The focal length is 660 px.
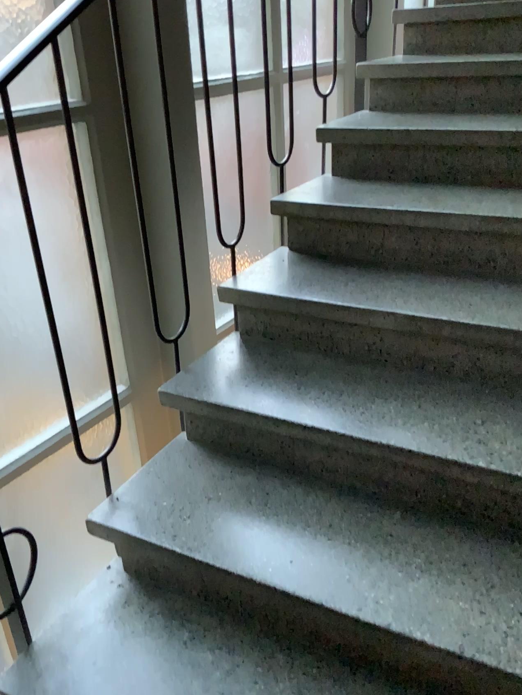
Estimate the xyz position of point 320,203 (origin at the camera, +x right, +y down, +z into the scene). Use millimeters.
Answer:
(174, -417, 1903)

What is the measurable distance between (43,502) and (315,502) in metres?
0.93

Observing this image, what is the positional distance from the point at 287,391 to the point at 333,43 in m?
1.43

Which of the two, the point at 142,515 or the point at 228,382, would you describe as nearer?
the point at 142,515

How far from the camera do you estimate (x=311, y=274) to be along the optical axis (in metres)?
1.84

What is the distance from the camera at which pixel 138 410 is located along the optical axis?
228 cm

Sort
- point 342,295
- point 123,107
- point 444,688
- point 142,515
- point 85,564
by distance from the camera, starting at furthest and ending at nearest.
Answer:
point 85,564
point 123,107
point 342,295
point 142,515
point 444,688

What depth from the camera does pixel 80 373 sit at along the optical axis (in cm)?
195

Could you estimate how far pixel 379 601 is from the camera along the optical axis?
117cm

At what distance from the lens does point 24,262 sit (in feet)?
5.51

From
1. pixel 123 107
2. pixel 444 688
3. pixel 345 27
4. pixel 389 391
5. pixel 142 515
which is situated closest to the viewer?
pixel 444 688

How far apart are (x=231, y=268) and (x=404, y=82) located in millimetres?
945

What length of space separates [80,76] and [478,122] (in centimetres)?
118

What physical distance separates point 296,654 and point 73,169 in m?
1.05

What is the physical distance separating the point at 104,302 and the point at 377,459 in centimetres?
100

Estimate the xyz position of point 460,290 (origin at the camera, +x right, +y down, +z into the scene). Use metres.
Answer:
(0.51, -0.15, 1.68)

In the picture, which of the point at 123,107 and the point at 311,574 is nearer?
the point at 311,574

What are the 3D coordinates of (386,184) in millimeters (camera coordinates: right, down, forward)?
(390, -507, 2054)

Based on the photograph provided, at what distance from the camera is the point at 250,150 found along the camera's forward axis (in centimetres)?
251

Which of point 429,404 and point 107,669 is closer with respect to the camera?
point 107,669

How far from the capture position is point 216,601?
1.37m

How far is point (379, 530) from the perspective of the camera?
52.7 inches

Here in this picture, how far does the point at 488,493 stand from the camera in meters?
1.30
